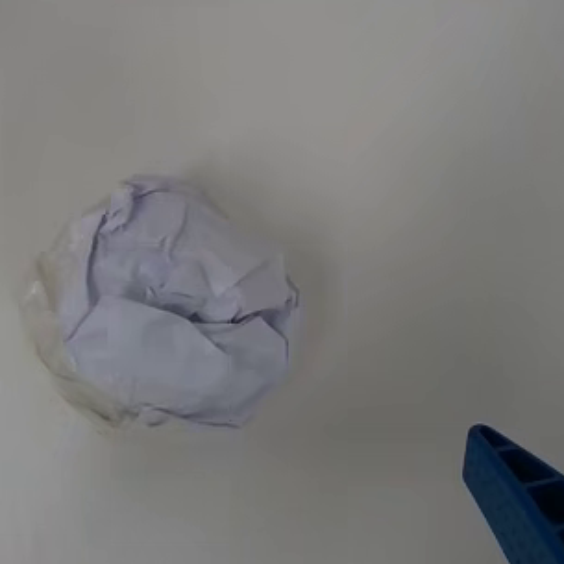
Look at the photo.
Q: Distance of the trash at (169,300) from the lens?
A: I'd estimate 166 millimetres.
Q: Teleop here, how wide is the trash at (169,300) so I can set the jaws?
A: About 65 millimetres, judging by the image.
